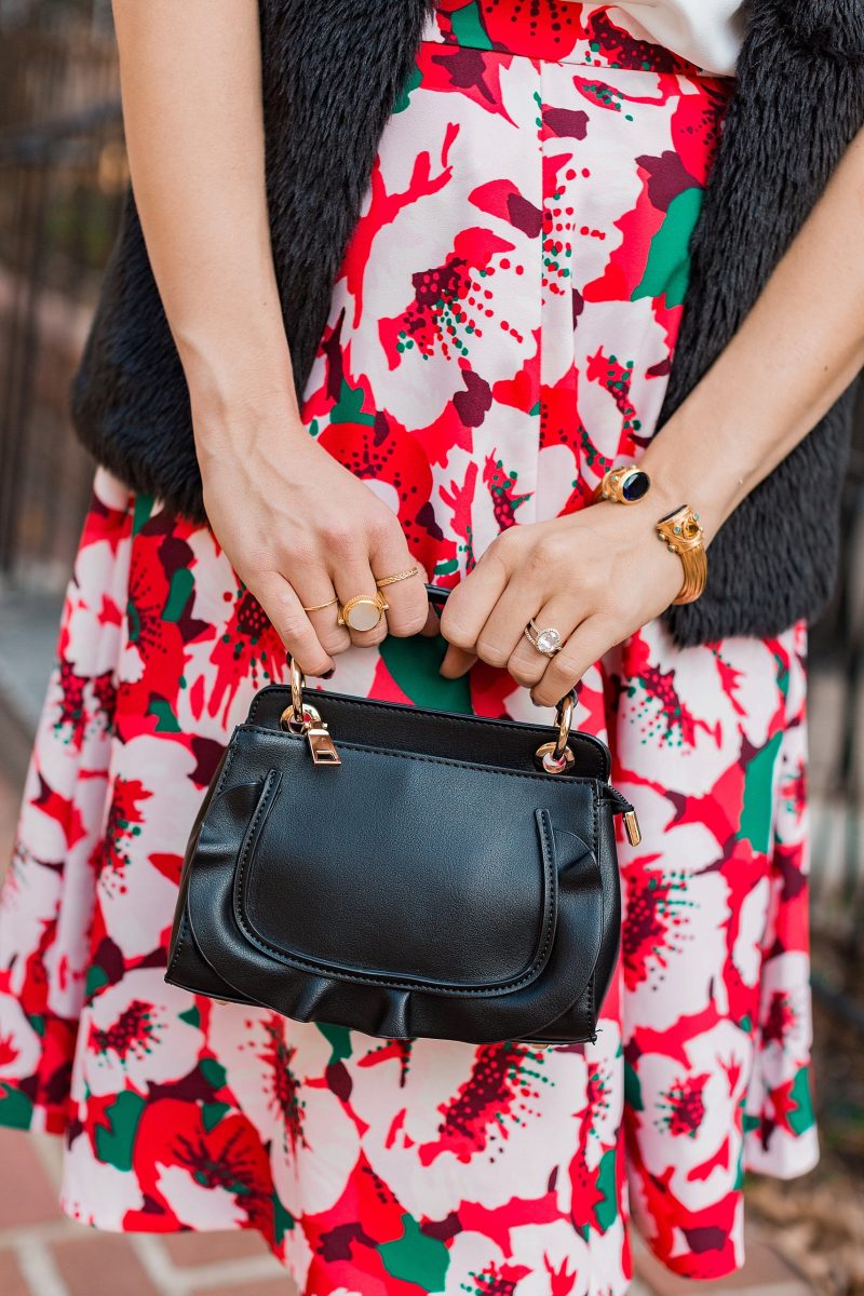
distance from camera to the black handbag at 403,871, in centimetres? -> 88.8 centimetres
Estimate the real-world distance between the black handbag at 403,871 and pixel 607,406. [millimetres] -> 246 millimetres
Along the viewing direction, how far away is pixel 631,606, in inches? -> 36.7 inches
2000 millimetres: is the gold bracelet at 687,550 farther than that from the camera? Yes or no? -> no
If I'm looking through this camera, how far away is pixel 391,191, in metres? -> 0.928 metres
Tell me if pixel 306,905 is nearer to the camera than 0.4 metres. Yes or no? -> no
